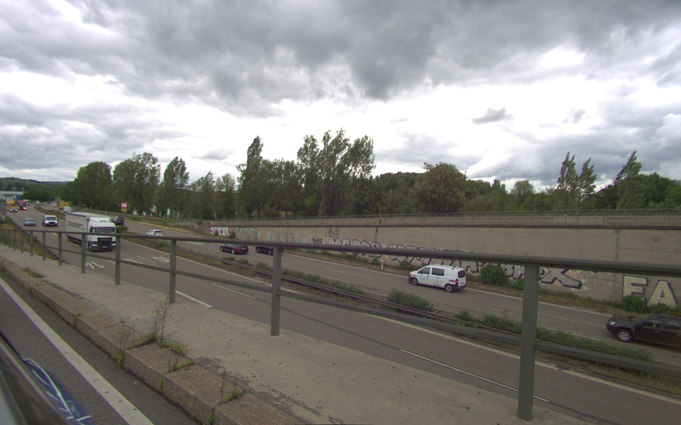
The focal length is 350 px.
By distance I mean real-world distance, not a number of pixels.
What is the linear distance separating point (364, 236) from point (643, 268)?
82.1 feet

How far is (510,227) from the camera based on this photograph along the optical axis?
103ft

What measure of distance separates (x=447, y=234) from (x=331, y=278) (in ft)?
40.7

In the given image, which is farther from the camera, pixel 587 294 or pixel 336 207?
pixel 336 207

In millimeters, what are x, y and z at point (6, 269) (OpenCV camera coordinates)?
(-9309, 1607, 10007)

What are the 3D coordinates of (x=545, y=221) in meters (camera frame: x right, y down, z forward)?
(20.86, 0.96, 35.15)

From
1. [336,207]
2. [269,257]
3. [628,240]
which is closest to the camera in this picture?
[628,240]

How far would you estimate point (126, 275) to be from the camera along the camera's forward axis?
30.6m

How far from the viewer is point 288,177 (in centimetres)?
6403

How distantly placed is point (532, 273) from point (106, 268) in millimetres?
38275

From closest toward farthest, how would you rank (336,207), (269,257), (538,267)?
(538,267), (269,257), (336,207)

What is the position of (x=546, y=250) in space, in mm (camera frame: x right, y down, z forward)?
(17573, 3168, 29441)

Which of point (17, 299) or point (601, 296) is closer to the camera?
point (17, 299)

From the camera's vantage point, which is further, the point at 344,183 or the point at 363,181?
the point at 344,183

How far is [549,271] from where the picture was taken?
29265 mm

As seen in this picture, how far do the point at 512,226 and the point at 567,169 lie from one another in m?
12.9

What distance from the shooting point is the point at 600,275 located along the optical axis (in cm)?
2704

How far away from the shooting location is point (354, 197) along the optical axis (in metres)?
54.8

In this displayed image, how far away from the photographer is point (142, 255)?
137 ft

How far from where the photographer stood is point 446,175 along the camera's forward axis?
46.0 m

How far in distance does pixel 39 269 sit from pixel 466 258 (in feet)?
105

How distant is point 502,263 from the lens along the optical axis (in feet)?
104

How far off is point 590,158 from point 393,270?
28.1 meters
